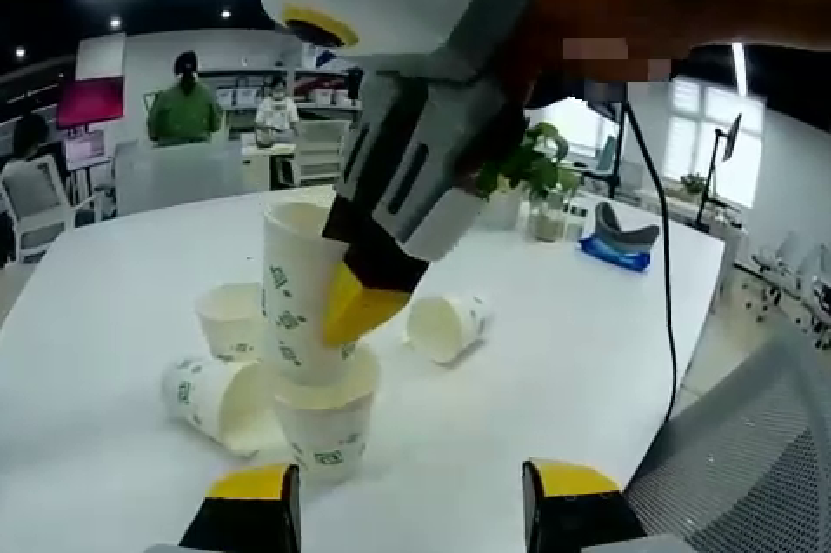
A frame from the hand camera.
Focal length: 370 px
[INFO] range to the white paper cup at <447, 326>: 376 millimetres.
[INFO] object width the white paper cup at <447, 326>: 83 millimetres.
